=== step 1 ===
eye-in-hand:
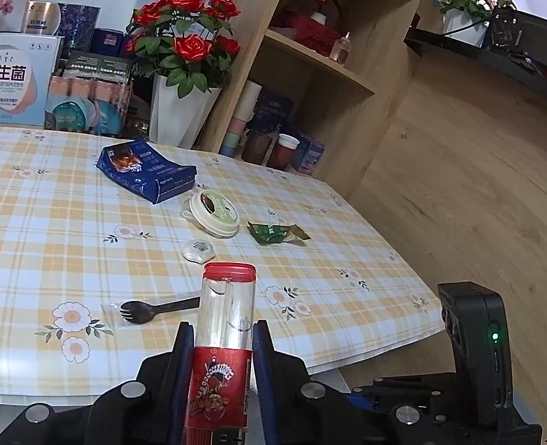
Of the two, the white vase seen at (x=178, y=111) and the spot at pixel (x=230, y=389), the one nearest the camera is the spot at pixel (x=230, y=389).
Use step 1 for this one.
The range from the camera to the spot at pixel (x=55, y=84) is 53.9 cm.
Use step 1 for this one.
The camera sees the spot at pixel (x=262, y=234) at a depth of 53.3 cm.
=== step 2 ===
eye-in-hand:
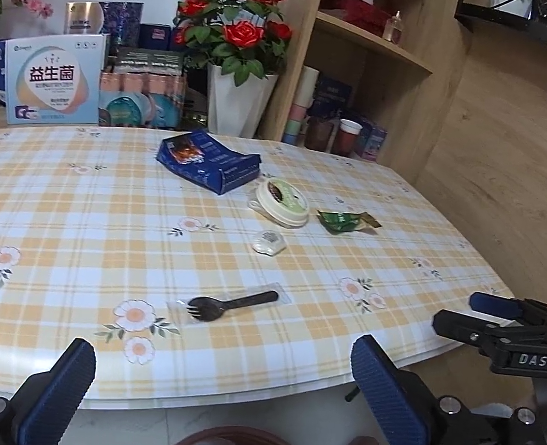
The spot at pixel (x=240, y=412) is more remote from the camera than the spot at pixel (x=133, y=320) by 41.5 cm.
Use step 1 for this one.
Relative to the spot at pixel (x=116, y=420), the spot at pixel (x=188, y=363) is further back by 3.9 cm.
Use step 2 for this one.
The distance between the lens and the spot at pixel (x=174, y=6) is 80.5 cm.
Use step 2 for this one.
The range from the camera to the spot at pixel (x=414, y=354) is 35.6 cm.
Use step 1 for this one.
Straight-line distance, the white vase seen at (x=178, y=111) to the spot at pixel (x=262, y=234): 40.6 cm.
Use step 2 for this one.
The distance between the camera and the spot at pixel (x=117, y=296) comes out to 27.9 cm.
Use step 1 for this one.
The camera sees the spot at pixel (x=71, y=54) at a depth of 64.5 cm.
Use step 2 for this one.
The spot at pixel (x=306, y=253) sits 43.7 cm from the camera.
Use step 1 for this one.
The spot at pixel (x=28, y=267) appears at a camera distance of 27.2 cm.
